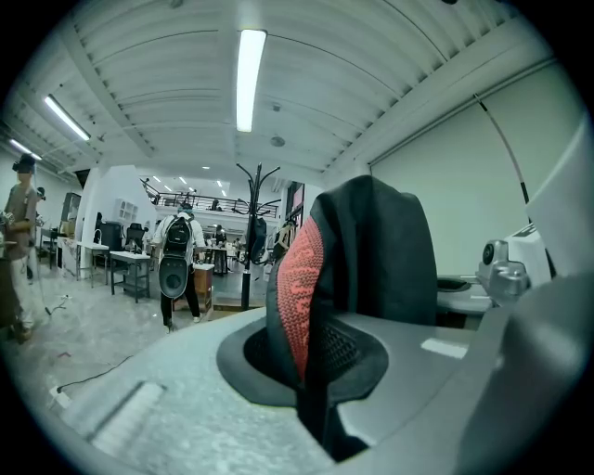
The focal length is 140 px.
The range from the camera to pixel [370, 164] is 2.0 m.
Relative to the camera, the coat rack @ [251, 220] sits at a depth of 0.9 m.
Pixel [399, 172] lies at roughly 1.5 m from the camera.
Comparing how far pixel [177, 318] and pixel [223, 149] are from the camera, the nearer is pixel [177, 318].
